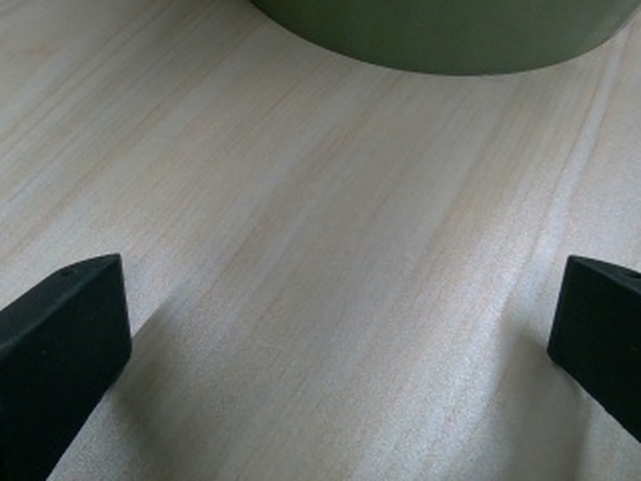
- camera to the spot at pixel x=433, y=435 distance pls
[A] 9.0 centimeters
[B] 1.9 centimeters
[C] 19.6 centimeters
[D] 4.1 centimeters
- [A]
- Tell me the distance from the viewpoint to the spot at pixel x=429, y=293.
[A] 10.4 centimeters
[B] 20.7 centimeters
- [A]
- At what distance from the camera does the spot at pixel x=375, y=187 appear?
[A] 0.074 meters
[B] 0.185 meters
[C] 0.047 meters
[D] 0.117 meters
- [D]
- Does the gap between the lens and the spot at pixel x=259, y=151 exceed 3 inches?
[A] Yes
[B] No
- [A]
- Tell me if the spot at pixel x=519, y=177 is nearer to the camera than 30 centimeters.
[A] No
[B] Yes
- [B]
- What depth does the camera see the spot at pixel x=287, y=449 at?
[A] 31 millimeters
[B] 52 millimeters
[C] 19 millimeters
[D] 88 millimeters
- [D]
